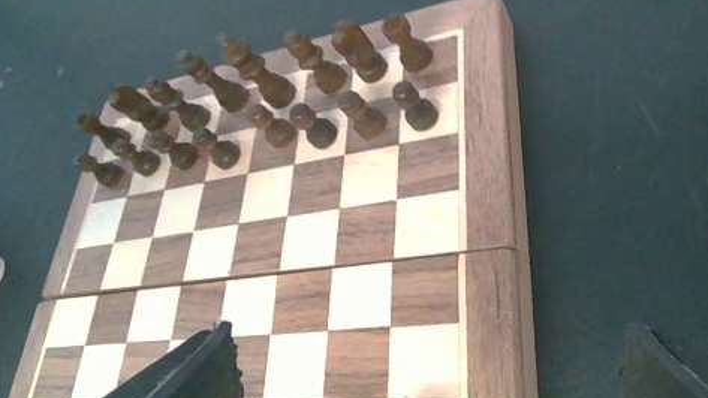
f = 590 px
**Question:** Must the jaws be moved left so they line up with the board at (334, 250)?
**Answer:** yes

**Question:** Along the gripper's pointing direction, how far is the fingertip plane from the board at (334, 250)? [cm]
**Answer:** 15.5 cm

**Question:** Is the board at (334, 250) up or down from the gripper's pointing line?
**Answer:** down

